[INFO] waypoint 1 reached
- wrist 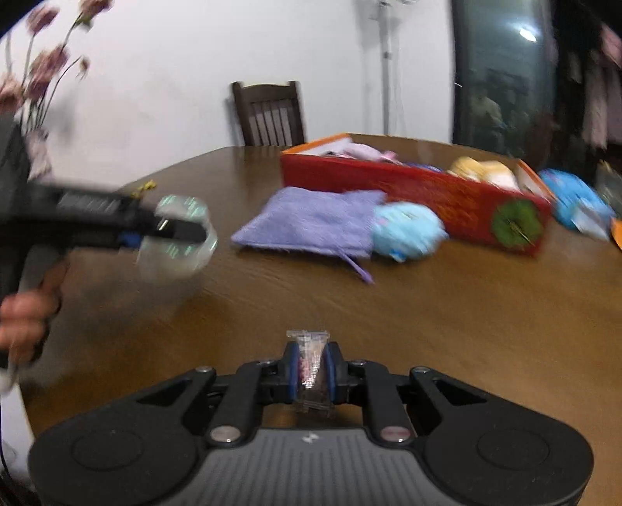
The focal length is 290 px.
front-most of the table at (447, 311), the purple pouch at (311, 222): The table.
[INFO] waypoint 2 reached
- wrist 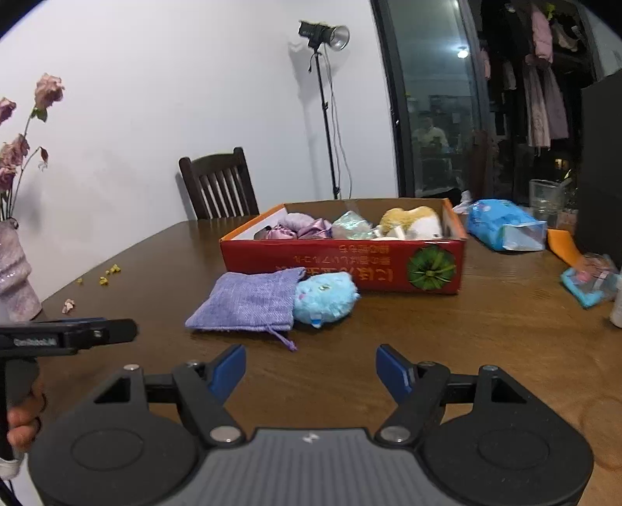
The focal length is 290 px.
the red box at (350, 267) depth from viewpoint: 34.0 centimeters.
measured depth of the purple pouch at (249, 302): 30.7 centimeters.
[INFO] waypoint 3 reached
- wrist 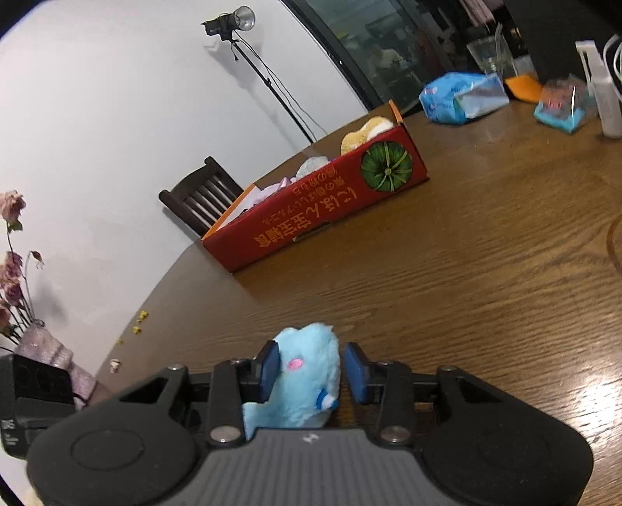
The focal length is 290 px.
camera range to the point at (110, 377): 50.2 centimeters.
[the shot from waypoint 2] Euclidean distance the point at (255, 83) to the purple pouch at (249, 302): 142.7 centimeters.
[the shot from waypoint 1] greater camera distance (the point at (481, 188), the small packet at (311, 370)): The point at (481, 188).
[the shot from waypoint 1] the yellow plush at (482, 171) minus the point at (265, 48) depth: -49.6 centimeters.
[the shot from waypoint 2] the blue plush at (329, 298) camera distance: 28.8 centimeters.
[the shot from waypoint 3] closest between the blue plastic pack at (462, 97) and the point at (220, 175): The blue plastic pack at (462, 97).
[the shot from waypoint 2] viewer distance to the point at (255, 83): 123.9 centimeters.
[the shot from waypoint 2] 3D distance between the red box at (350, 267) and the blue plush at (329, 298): 6.8 centimeters.
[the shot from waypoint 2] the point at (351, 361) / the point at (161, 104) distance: 104.8 centimeters.
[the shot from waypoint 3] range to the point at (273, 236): 37.1 centimeters.
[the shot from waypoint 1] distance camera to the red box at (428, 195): 27.1 centimeters.
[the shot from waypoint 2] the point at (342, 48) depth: 130.2 centimeters.
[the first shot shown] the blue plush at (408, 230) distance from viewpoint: 23.3 centimeters.
